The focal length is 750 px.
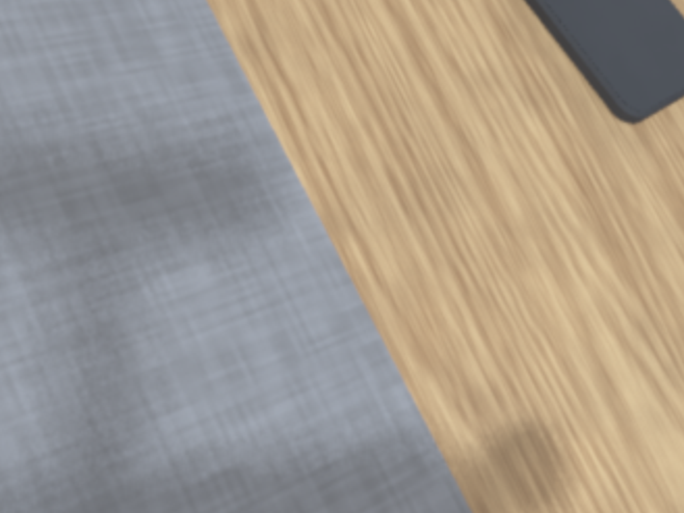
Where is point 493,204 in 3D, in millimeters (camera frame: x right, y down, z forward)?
(56, -19, 274)

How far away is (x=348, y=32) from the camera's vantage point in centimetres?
29.1

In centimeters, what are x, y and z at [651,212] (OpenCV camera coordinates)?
(12.5, -1.8, 29.2)

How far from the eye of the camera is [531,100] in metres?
0.301

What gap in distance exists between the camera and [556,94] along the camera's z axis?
306mm

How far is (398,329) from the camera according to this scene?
0.243 m

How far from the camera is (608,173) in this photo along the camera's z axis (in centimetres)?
29.5

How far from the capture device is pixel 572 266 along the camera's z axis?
271 mm

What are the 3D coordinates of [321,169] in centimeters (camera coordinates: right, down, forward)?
(-0.6, -3.0, 26.2)

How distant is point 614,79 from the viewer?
307mm

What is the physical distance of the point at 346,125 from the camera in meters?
0.272

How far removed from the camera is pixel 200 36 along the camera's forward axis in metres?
0.271
